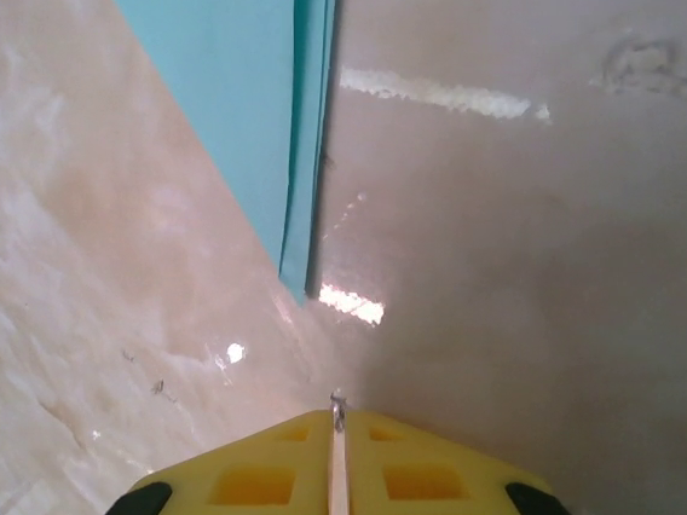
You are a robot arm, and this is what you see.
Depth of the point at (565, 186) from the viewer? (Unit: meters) Depth: 0.067m.
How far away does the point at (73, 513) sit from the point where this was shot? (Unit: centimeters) That's 17.0cm.
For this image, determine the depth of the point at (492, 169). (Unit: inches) About 2.8in.
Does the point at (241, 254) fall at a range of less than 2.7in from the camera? Nope
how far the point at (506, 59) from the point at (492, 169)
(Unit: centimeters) It's about 1.5cm.
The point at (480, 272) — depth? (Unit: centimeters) Depth: 7.6cm.
